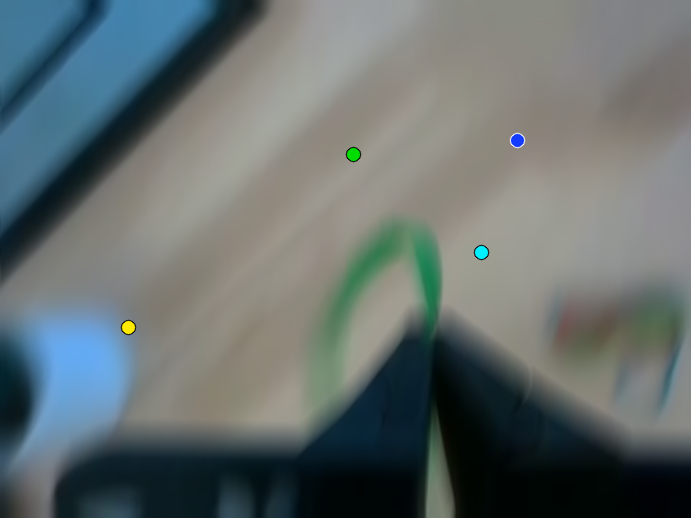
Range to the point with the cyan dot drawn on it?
31.1 cm.

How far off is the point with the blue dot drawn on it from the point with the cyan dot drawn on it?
8.1 cm.

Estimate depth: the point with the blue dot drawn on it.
31.3 cm.

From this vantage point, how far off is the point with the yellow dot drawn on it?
38.2 cm.

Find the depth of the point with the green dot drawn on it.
34.6 cm.

